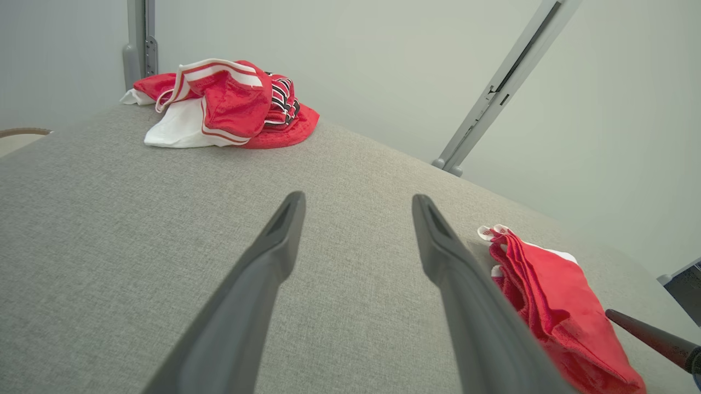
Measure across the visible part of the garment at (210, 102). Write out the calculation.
Physical span ≈ 23.9 cm
Endpoints: (122, 102), (301, 104)
Apparent span = √((301 − 122)² + (104 − 102)²) = 179 px
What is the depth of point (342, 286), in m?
0.24
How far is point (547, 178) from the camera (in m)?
0.87
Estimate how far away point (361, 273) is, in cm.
25.6
